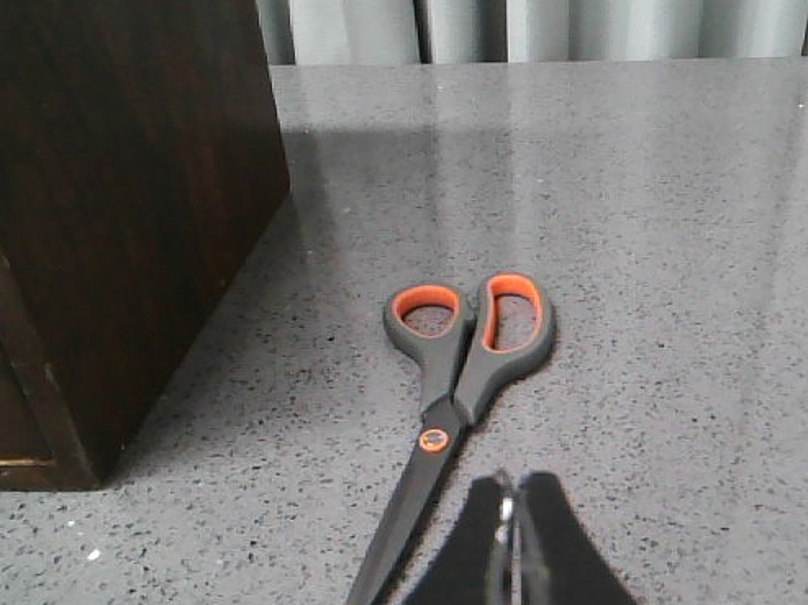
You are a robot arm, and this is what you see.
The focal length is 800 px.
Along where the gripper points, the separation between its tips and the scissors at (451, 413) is 17.7 cm.
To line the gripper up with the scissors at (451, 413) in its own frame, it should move 2.2 cm to the left and 7.3 cm down.
